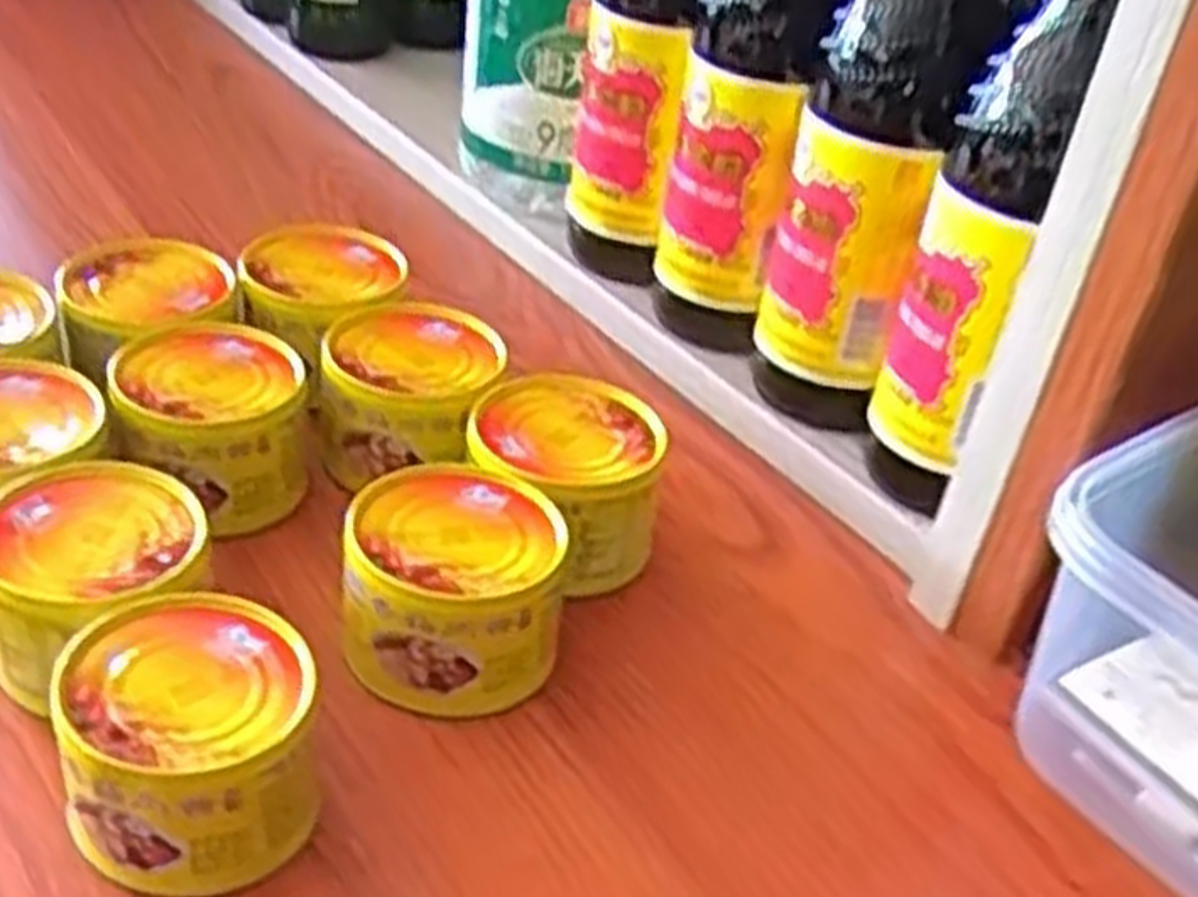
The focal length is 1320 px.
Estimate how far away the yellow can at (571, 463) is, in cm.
48.3
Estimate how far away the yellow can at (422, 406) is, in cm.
51.7
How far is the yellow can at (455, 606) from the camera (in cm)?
43.4
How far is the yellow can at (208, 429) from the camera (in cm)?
50.1
